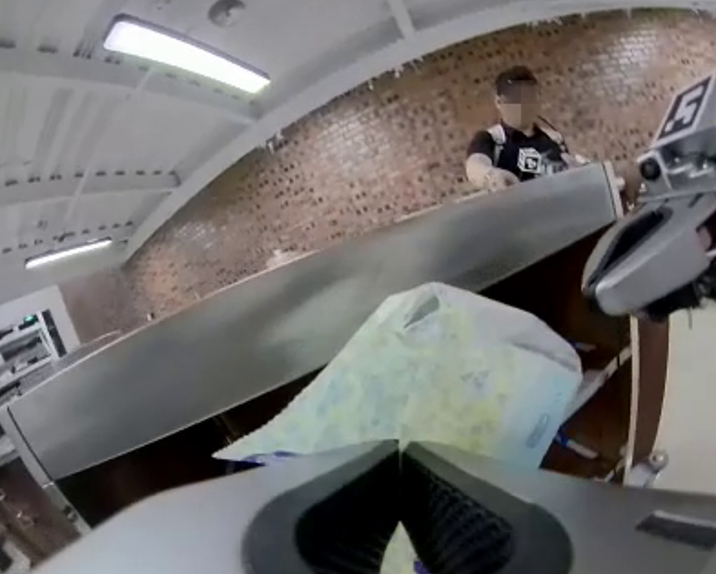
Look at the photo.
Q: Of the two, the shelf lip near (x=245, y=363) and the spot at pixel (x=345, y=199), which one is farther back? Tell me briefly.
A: The spot at pixel (x=345, y=199), it's more distant.
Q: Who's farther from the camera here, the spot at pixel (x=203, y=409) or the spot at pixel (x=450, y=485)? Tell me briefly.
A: The spot at pixel (x=203, y=409).
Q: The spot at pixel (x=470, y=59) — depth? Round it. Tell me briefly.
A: Looks like 70in.
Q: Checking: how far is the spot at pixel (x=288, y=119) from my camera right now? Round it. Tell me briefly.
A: About 92in from the camera.
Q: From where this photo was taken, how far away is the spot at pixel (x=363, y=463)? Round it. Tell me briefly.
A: The camera is 3in from the spot at pixel (x=363, y=463).
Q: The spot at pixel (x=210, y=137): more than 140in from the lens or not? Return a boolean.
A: False
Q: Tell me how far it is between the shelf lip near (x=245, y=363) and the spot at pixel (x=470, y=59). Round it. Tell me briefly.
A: Close to 105in.
